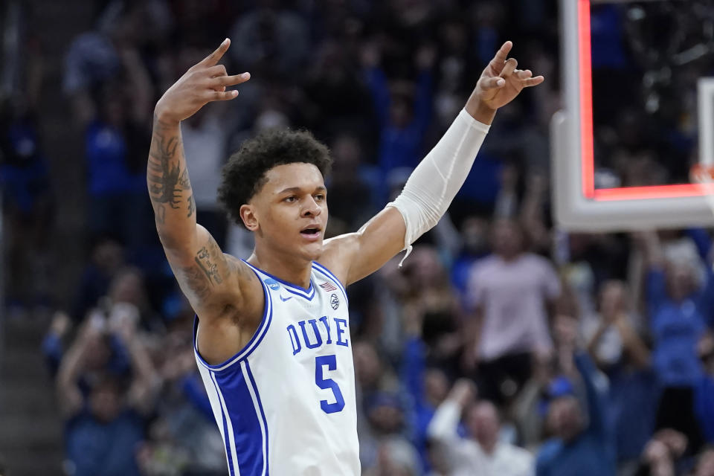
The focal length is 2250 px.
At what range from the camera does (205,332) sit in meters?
8.59

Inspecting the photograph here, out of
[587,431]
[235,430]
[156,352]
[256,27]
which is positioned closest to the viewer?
[235,430]

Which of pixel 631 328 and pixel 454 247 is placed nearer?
pixel 631 328

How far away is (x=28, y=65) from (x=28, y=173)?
11.5 ft

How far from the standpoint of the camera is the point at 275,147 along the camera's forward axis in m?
9.27

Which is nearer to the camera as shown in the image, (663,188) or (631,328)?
(663,188)

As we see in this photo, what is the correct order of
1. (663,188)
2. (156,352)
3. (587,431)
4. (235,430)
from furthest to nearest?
(156,352) > (587,431) > (663,188) > (235,430)

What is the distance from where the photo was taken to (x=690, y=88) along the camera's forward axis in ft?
45.4

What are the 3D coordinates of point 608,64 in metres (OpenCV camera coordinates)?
(1.57, -1.08, 14.03)

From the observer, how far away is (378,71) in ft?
83.5

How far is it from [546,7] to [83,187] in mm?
6146

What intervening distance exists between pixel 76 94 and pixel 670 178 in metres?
13.9

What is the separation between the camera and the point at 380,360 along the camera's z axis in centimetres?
2036

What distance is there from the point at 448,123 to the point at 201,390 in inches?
229

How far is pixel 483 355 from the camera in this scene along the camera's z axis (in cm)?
2006

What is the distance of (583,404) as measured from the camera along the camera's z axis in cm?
1787

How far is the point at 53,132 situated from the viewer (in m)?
28.6

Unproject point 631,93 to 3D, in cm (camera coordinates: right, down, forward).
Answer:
(180, -95, 1473)

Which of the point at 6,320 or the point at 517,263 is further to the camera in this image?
the point at 6,320

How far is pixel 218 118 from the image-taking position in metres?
24.7

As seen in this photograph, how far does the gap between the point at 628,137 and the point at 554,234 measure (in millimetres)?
7208

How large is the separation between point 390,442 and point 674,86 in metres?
5.48

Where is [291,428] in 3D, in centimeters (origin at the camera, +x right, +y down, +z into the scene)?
(-25, 72, 852)
